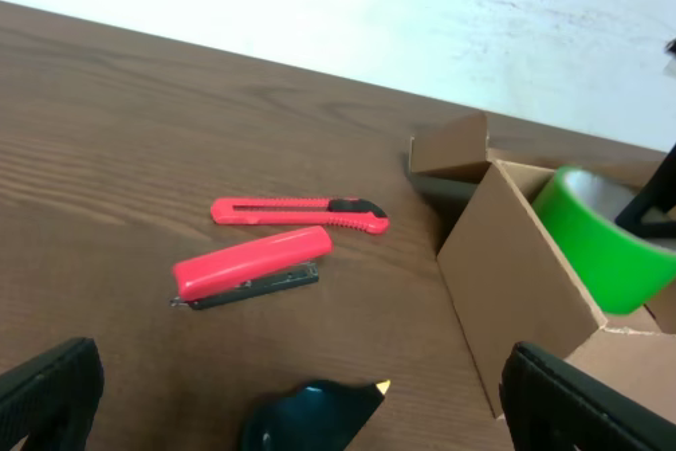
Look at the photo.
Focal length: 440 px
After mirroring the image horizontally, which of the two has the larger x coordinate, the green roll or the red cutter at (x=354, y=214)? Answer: the red cutter
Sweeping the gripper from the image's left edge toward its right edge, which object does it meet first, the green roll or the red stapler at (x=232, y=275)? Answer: the red stapler
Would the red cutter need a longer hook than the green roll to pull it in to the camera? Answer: yes
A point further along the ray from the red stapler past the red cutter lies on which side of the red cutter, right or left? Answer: right
